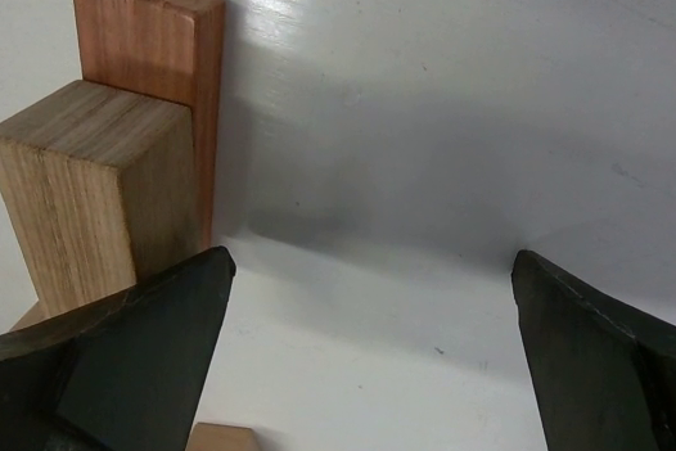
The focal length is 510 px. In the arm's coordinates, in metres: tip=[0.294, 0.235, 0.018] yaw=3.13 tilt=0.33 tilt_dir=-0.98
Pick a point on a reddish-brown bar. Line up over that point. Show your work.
Reddish-brown bar: pixel (148, 22)
Going straight down, the gripper lands at: (375, 245)
Gap right in the image ≈ -0.047 m
Gap up in the image ≈ 0.069 m
Image right, in the arm's axes = (cos(yaw), sin(yaw)) = (cos(3.13), sin(3.13)) = (-1.000, 0.012)
Image up, in the arm's axes = (-sin(yaw), cos(yaw)) = (-0.012, -1.000)
Move = gap right * image right + gap up * image up = -0.047 * (-1.000, 0.012) + 0.069 * (-0.012, -1.000) = (0.046, -0.070) m
Target = tip + move = (0.294, 0.235) + (0.046, -0.070) = (0.340, 0.165) m
Distance to move = sqrt(0.046^2 + (-0.070)^2) = 0.084 m
Lined up to begin with (within 0.02 m)? 0.084 >= 0.02, so no
